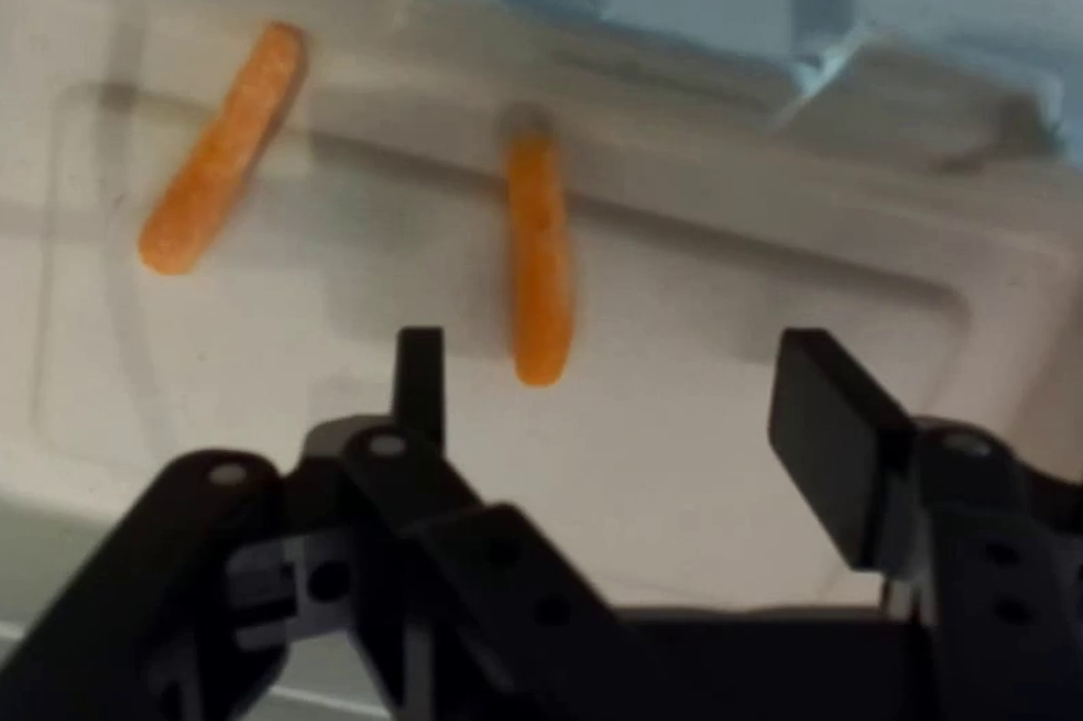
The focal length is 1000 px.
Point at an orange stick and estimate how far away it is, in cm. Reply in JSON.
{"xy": [188, 219], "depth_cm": 16.2}
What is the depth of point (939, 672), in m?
0.079
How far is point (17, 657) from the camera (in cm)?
8.9
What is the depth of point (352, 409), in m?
0.189
